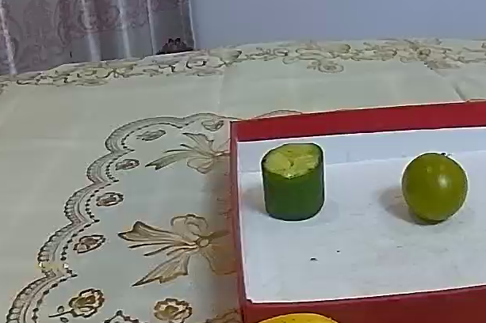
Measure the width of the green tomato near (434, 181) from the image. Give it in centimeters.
3 cm
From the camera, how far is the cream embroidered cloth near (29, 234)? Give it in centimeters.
32 cm
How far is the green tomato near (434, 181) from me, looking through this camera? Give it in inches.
12 in
